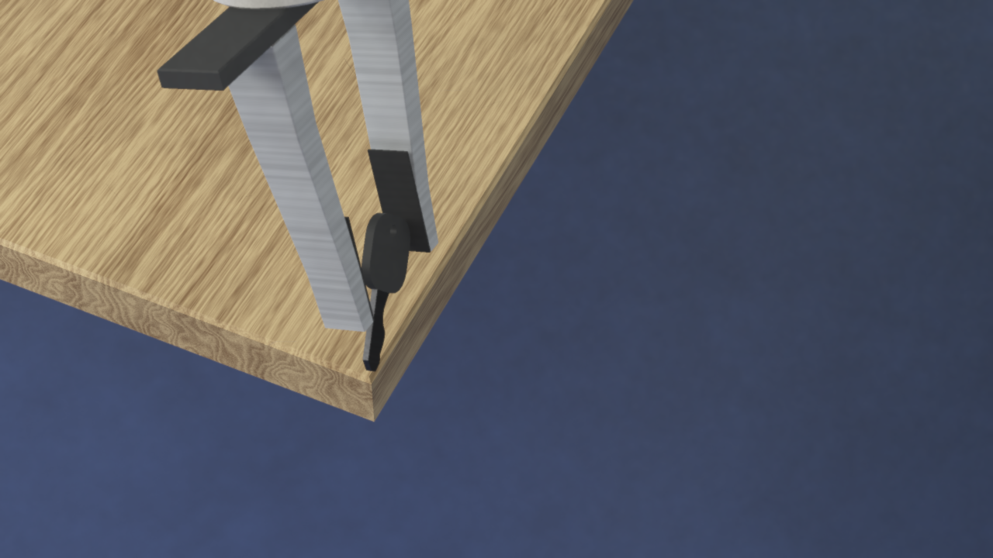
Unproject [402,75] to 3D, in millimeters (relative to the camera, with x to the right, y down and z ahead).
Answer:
(-29, -62, 660)

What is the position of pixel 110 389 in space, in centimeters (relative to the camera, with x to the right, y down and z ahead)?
(-30.3, 8.7, 168.7)

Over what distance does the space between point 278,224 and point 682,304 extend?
867 mm

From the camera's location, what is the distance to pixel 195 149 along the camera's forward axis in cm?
93.7

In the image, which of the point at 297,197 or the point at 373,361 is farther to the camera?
the point at 373,361

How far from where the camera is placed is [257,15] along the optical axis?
594 millimetres

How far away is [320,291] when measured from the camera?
650 mm

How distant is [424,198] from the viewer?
26.82 inches

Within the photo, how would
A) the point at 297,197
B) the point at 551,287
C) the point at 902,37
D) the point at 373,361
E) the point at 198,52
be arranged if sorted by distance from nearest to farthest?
the point at 198,52 < the point at 297,197 < the point at 373,361 < the point at 551,287 < the point at 902,37

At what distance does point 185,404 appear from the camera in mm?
1678

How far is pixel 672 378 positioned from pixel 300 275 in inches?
32.89

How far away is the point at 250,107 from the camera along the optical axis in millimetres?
608

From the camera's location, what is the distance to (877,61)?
1.919m

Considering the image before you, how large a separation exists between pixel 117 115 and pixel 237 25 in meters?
0.372

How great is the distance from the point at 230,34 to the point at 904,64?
1.405m

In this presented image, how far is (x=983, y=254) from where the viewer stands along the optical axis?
5.823 feet

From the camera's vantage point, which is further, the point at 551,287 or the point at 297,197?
the point at 551,287

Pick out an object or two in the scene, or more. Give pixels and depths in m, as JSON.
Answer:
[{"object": "key", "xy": [382, 274], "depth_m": 0.672}]
